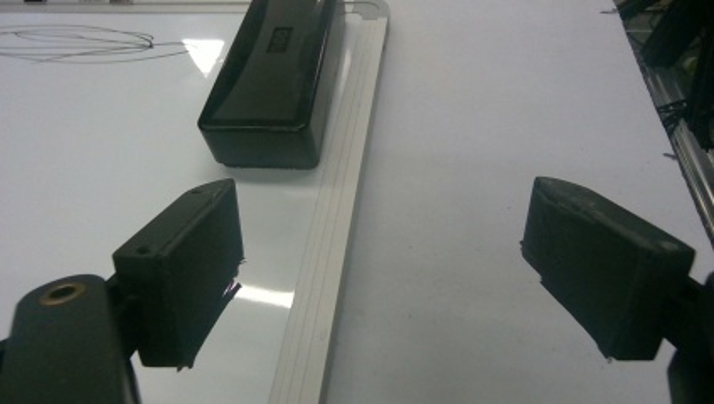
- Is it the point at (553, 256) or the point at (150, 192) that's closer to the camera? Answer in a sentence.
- The nearer one is the point at (553, 256).
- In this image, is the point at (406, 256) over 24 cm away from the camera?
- No
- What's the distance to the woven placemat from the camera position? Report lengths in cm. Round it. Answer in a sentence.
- This photo doesn't show any woven placemat.
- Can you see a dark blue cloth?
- No
